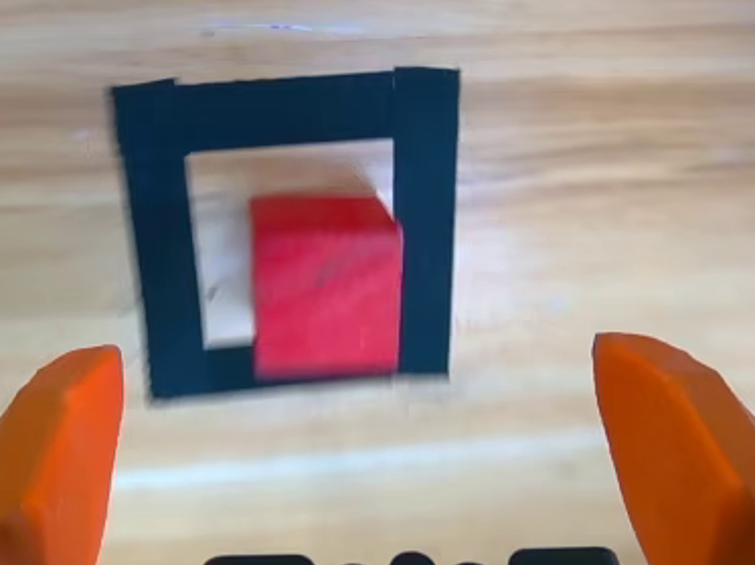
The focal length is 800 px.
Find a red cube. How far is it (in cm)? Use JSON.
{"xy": [326, 250], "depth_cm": 21.1}
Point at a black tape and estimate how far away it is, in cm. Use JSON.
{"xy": [407, 106], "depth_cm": 23.8}
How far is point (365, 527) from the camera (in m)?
0.296
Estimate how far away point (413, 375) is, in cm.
27.3
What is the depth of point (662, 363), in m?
0.122
